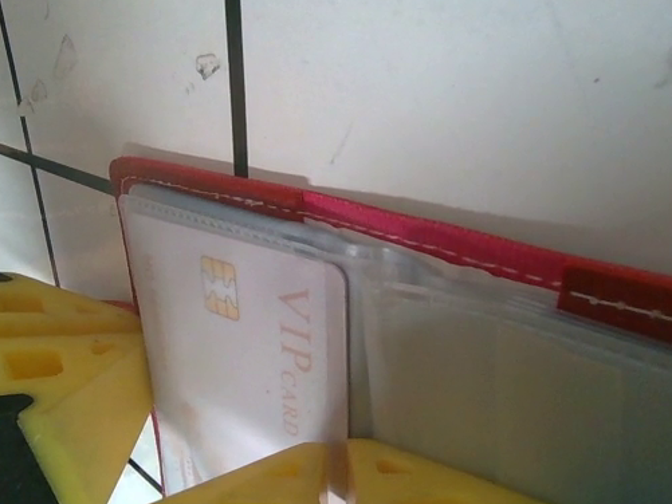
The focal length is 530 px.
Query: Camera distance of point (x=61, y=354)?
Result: It's about 4.2 inches away.
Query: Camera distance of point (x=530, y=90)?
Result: It's about 2.4 inches away.
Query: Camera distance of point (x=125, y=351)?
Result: It's about 4.6 inches away.
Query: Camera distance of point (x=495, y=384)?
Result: It's about 2.7 inches away.
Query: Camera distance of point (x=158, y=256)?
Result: It's about 4.3 inches away.
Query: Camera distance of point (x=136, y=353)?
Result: It's about 4.7 inches away.
